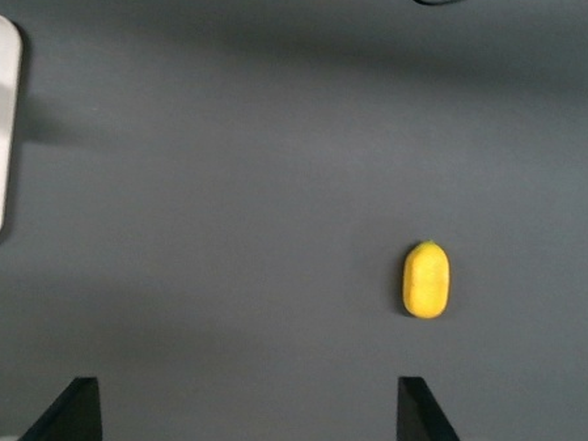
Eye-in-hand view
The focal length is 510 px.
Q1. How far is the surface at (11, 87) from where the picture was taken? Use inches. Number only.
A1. 22.0

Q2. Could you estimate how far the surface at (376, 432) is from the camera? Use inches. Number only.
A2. 24.4

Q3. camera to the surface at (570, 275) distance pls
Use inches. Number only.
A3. 24.0

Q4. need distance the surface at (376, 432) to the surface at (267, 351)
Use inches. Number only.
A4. 6.6

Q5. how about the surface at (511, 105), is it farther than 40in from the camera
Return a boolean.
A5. False

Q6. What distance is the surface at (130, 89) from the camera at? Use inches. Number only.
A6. 22.3

